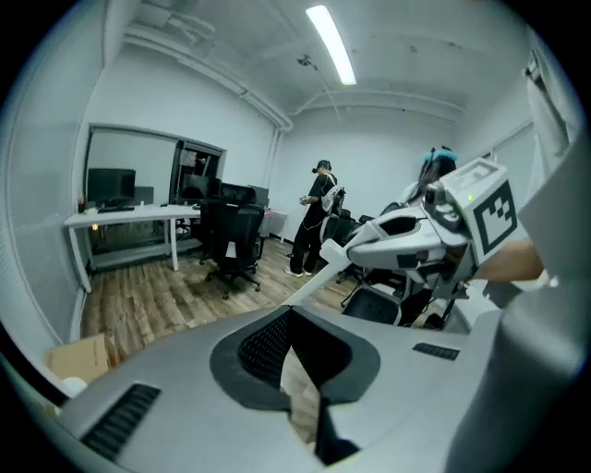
Prompt: Checking: how far is the spot at (281,258) from my camera right now? Use metres.
Response: 2.61 meters

Prompt: Need to know the nearer one: the spot at (309,141) or the spot at (227,146).
Response: The spot at (227,146)

Prompt: Could you estimate how far the spot at (363,129) is from the camera? Use metres.
Response: 2.24 meters

Prompt: Along the viewing direction, how far away is the spot at (207,144)? Use metres.
Response: 1.88 meters

Prompt: How far is the spot at (343,254) from where the picture was taken? Use metres.
Response: 0.17 meters

Prompt: For this image, determine the depth of the spot at (271,242). Use metres.
Response: 3.36 meters

